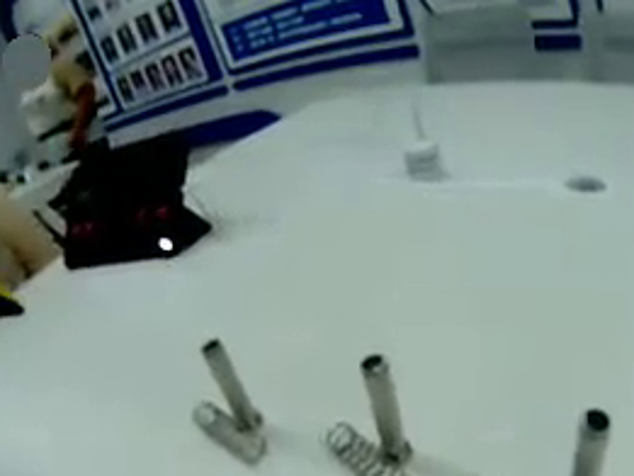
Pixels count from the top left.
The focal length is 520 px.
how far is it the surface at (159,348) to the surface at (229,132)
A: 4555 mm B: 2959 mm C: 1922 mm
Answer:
B
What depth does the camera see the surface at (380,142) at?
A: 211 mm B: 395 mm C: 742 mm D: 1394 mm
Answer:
C
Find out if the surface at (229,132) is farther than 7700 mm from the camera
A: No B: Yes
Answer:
A
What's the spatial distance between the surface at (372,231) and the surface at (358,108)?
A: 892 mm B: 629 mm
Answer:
B
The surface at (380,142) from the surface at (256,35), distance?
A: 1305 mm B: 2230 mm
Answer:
B
